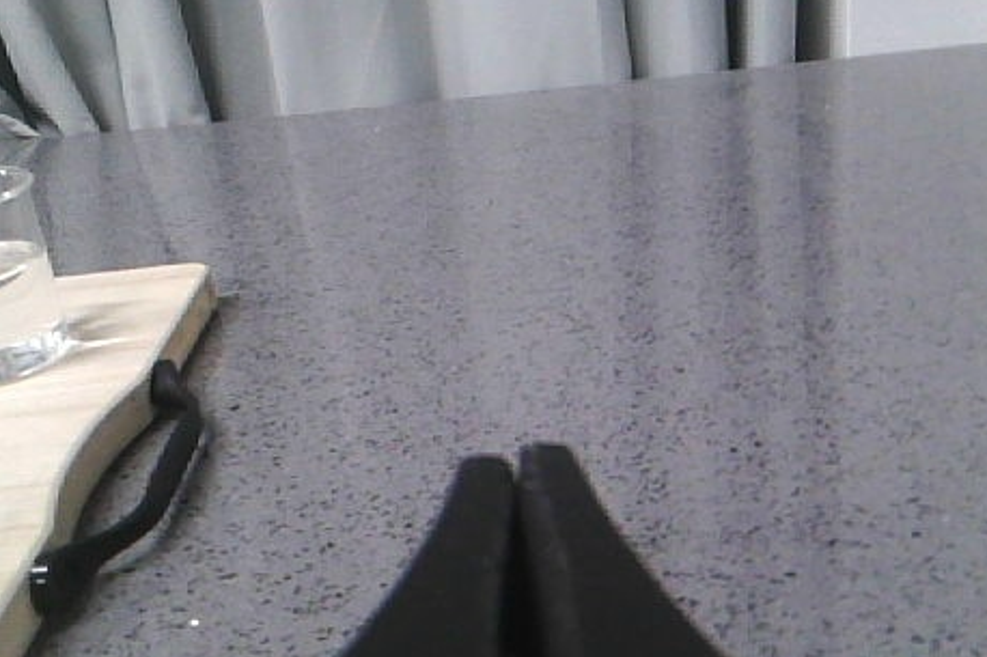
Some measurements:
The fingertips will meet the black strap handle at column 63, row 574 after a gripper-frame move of 11 cm to the left, 10 cm down and 12 cm forward.
